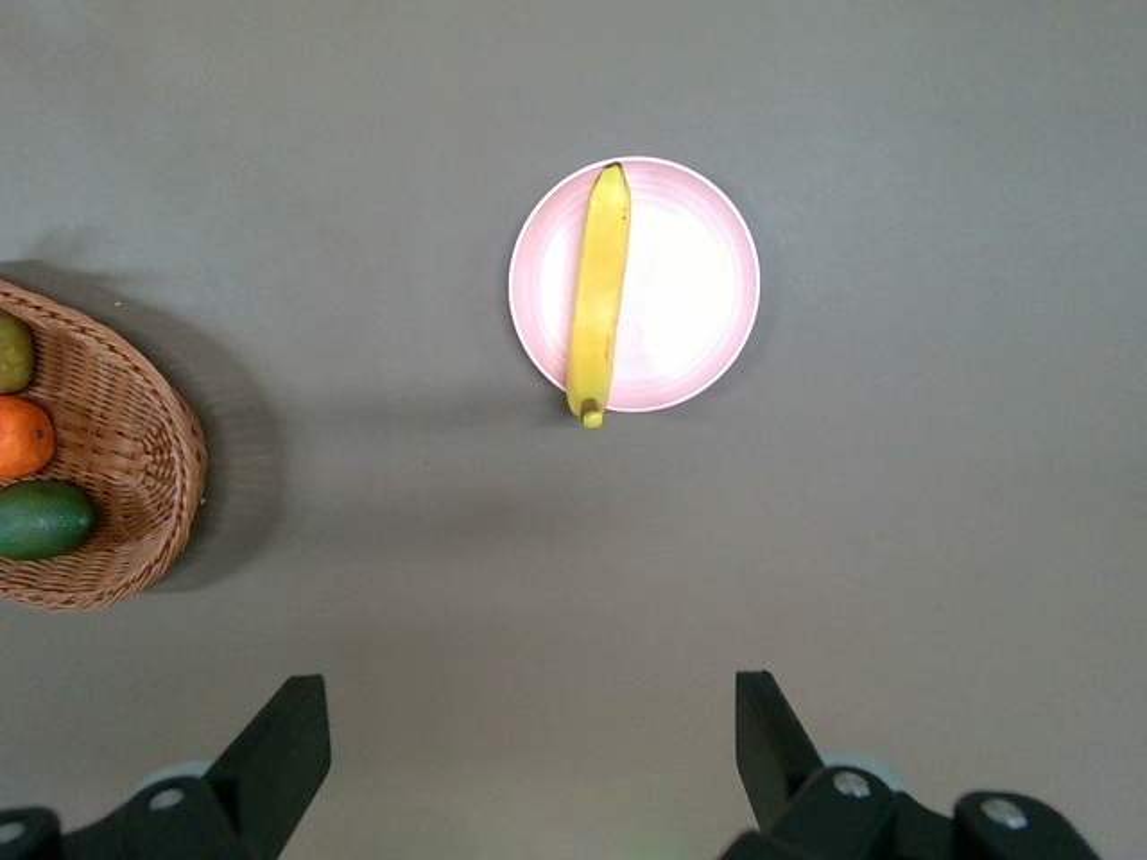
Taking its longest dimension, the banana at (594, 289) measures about 19.4 cm.
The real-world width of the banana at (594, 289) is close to 3.4 cm.
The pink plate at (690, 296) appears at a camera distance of 56.0 cm.
